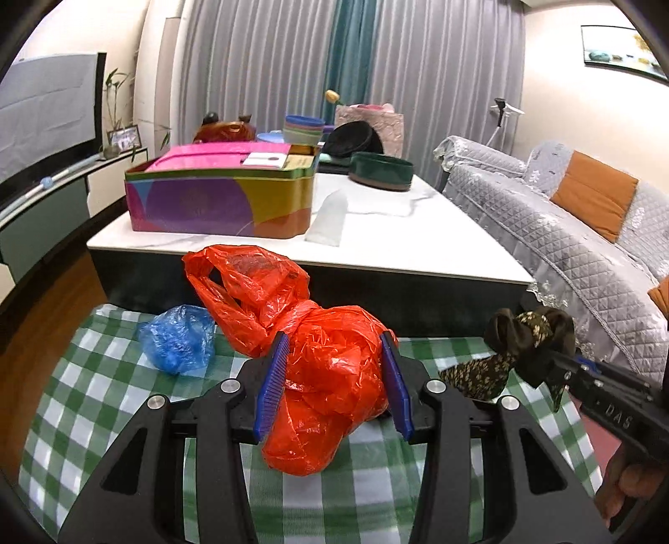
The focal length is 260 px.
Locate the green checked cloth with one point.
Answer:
(104,401)

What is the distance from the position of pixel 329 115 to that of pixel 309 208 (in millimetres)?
1777

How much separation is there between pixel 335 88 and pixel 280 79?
1.403ft

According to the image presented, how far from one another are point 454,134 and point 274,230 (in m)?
2.186

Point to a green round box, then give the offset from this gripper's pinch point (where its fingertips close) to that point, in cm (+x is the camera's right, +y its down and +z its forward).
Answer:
(380, 169), offset (9.3, -24.7, 36.2)

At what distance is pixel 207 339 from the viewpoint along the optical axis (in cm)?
23.1

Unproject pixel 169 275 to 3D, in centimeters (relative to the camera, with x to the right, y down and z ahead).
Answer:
(-18.4, 0.2, 24.5)

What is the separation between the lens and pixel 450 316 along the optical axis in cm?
29.0

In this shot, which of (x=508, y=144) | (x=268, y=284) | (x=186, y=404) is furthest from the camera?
(x=508, y=144)

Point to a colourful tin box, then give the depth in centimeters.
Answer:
(222,197), 23.9 centimeters

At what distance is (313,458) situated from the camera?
0.309ft

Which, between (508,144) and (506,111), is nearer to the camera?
(506,111)

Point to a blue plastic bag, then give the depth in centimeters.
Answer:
(177, 339), 21.3 centimeters

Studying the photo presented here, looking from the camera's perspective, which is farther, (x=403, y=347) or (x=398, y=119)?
(x=398, y=119)

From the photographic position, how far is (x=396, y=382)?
82 mm

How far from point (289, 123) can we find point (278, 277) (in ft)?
2.202

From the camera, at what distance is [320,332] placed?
115mm

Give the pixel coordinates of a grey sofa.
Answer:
(585, 234)

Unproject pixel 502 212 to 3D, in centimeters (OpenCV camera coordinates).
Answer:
(74.7, -27.0, 94.8)

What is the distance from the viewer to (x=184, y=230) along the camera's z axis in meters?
0.257

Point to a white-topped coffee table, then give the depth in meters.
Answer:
[375, 234], 0.307 meters

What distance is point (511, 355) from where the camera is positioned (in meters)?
0.144

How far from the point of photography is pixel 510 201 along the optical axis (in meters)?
0.895
